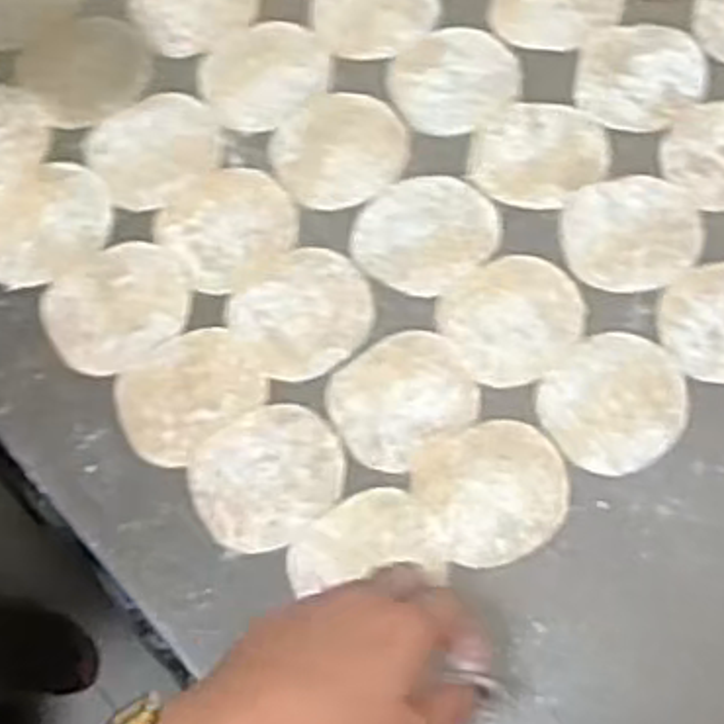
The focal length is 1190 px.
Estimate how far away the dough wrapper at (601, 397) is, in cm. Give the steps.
Opposite edges: (534, 405), (689, 405)
Real size ≈ 8.8 cm
Apparent size = 689 - 534 = 155 px
Depth = focal length × real size / apparent size = 1190 × 8.8 / 155 = 67.6 cm
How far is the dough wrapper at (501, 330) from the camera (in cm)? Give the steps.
Opposite edges: (461, 361), (568, 276)
Real size ≈ 8.0 cm
Apparent size = √((568 - 461)² + (361 - 276)²) = 137 px
Depth = focal length × real size / apparent size = 1190 × 8.0 / 137 = 69.5 cm
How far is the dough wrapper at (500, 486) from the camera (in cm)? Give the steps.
Opposite edges: (409, 493), (571, 493)
Real size ≈ 8.9 cm
Apparent size = 571 - 409 = 162 px
Depth = focal length × real size / apparent size = 1190 × 8.9 / 162 = 65.4 cm
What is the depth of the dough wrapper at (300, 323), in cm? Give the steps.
Opposite edges: (254, 356), (358, 270)
Real size ≈ 7.9 cm
Apparent size = √((358 - 254)² + (356 - 270)²) = 135 px
Depth = focal length × real size / apparent size = 1190 × 7.9 / 135 = 69.6 cm
